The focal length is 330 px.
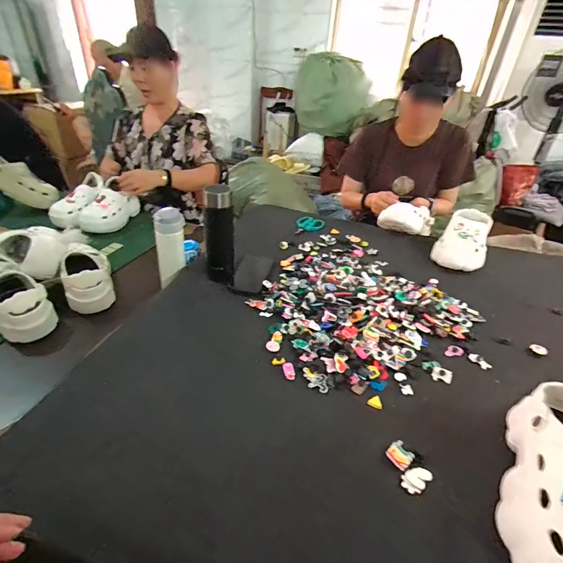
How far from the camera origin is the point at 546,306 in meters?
0.754

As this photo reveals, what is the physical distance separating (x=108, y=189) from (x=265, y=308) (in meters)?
0.744

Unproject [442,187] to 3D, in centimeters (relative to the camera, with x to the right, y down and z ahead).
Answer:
(56.8, -33.2, 114.5)

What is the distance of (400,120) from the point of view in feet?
3.491

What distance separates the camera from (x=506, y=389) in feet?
1.728

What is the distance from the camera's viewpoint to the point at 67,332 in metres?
0.718

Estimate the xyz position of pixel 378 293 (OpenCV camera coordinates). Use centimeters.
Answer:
(20.6, 2.6, 69.4)

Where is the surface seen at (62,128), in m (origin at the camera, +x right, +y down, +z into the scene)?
(-1.404, -0.980, 2.081)

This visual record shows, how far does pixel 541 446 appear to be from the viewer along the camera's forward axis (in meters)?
0.386

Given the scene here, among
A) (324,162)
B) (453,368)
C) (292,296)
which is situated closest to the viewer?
(453,368)

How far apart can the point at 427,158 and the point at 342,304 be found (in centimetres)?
74.3

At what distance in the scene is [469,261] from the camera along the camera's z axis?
0.835 metres

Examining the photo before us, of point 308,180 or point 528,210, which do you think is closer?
point 528,210

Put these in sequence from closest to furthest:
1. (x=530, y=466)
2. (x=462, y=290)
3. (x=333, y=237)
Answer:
(x=530, y=466) → (x=462, y=290) → (x=333, y=237)

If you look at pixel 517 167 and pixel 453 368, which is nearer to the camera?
pixel 453 368

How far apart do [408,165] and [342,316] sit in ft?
2.464

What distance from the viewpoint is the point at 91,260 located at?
0.830 metres

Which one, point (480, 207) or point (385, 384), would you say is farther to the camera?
point (480, 207)

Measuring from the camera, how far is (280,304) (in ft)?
2.195

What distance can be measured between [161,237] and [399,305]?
55.0 centimetres

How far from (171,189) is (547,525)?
4.109 ft

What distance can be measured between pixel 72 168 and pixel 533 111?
2934mm

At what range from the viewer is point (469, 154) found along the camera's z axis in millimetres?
1096
